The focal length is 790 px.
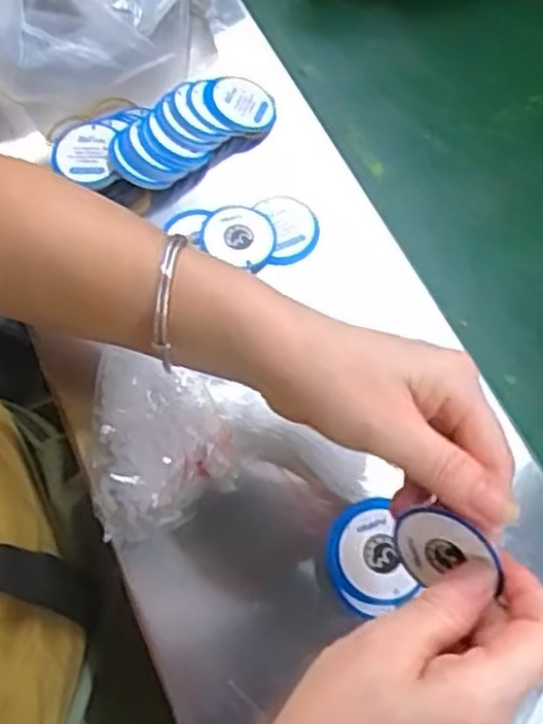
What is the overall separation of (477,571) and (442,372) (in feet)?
0.264

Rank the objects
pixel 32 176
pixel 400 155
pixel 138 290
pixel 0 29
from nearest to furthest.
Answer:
pixel 138 290 < pixel 32 176 < pixel 0 29 < pixel 400 155

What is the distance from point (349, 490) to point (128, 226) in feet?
0.609

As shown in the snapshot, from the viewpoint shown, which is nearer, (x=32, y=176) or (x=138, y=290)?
(x=138, y=290)

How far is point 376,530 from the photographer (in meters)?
0.431

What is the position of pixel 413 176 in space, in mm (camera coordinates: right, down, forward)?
(102, -134, 562)

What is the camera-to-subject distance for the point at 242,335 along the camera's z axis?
342 millimetres

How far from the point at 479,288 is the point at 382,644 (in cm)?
29.5

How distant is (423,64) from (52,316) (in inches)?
13.95

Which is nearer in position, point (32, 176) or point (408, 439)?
point (408, 439)

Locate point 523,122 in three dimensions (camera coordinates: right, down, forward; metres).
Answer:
(0.186, -0.177, 0.576)

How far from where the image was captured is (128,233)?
381 mm

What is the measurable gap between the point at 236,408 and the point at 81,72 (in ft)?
0.843

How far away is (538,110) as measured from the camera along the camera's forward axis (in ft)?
1.895

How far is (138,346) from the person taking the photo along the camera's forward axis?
0.387 m

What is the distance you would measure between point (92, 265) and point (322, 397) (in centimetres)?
12.9

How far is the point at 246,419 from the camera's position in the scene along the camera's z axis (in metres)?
0.447

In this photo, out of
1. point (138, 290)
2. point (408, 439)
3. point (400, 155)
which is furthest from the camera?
point (400, 155)

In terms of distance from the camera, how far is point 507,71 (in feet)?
1.923

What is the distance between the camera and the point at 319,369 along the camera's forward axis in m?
0.321

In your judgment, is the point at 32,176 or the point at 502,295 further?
the point at 502,295

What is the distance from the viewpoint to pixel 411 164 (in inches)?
22.22

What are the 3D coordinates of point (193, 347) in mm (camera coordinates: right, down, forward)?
(-36, -7, 364)
